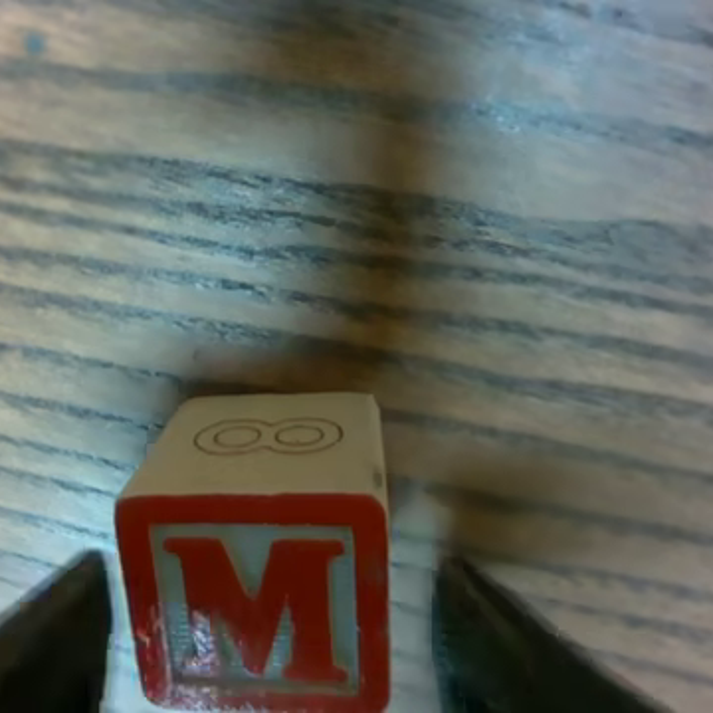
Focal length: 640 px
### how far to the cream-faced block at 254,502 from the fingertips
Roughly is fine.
It's 3 cm.

